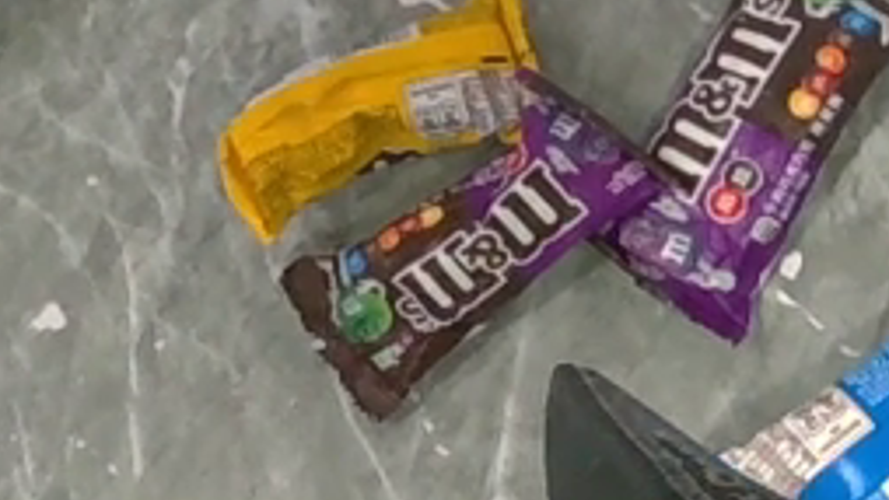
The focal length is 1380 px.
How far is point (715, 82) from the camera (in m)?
0.424
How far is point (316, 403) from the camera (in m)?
0.466
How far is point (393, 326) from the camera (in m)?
0.446
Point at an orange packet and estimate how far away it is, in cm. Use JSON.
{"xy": [432, 92], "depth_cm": 44.1}
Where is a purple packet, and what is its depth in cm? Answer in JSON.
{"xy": [743, 145], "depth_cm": 41.5}
